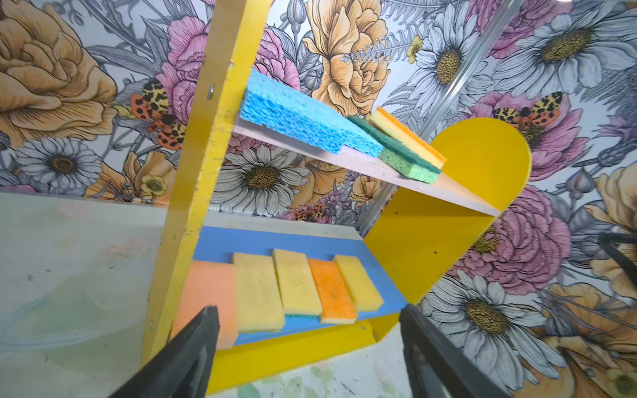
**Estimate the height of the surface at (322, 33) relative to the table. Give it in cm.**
53.9cm

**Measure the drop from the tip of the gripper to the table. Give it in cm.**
36.3cm

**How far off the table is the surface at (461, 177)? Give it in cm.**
42.3cm

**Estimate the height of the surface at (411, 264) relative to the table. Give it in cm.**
21.1cm

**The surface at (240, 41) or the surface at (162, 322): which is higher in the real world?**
the surface at (240, 41)

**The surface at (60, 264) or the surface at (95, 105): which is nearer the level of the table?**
the surface at (60, 264)

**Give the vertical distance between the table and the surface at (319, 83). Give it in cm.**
44.0cm

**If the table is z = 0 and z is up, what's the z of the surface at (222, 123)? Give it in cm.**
39.6cm

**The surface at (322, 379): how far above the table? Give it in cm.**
0.0cm

